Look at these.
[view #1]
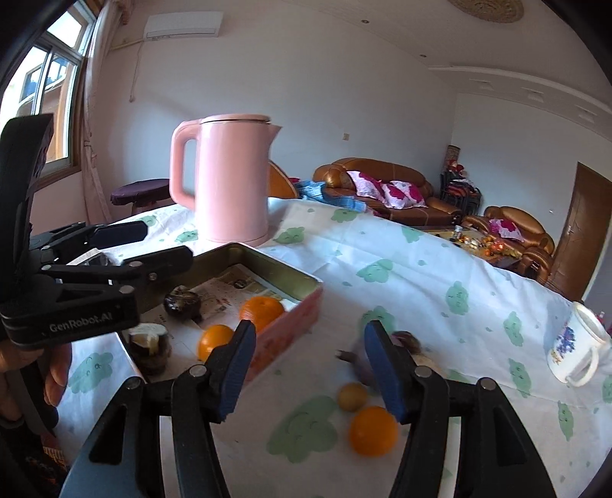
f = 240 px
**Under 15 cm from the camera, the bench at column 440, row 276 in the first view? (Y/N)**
N

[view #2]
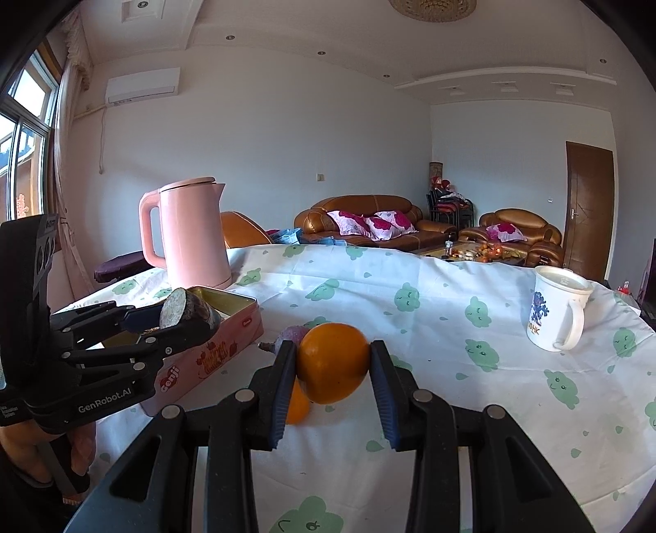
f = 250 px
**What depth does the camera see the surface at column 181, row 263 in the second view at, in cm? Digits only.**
43

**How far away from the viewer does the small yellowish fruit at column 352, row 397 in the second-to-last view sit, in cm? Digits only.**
16

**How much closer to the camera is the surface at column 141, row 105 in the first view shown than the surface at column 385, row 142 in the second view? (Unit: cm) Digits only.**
193

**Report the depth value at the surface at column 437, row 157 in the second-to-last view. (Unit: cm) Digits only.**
353

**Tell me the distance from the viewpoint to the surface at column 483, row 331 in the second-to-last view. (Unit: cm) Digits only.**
26

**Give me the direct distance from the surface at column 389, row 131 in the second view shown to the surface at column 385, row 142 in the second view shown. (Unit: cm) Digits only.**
23

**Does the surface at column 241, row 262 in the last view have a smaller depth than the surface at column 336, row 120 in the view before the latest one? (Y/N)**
Y

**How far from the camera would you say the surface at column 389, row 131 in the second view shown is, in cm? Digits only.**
336

